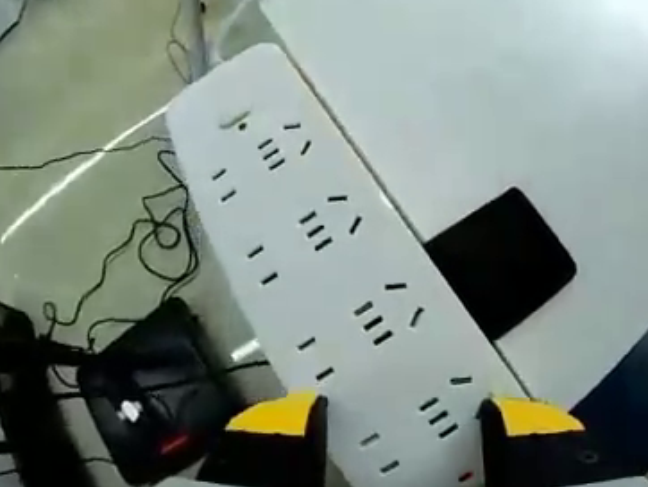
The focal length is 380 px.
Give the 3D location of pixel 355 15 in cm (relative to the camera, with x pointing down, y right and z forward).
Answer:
(-14.2, 1.4, 20.4)

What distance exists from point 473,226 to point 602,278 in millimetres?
68

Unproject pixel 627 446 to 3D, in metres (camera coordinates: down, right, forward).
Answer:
(0.186, 0.249, 0.211)

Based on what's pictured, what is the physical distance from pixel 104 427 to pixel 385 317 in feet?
3.384

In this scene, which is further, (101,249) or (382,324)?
(101,249)

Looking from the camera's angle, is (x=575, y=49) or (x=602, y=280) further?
(x=575, y=49)

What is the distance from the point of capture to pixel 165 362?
0.849 metres

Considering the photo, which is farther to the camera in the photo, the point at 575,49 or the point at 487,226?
the point at 575,49

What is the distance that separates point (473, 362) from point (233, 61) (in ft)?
0.611

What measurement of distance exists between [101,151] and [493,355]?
1412 millimetres

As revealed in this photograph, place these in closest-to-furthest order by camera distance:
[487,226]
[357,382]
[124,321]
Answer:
1. [357,382]
2. [487,226]
3. [124,321]

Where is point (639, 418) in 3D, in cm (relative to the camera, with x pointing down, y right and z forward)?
(16.0, 26.1, 21.3)

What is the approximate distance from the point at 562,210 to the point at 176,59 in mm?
1490

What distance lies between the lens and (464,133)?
16.8cm

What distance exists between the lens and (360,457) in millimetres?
120

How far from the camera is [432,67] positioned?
0.601ft

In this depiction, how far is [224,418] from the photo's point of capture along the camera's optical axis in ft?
2.651

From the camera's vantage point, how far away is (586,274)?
13.8cm

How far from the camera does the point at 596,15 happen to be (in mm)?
191

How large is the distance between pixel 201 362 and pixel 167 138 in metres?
0.711

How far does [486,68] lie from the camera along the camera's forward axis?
0.180m

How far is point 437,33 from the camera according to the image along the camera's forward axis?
192 mm

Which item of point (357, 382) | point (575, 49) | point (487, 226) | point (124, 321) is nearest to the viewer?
point (357, 382)
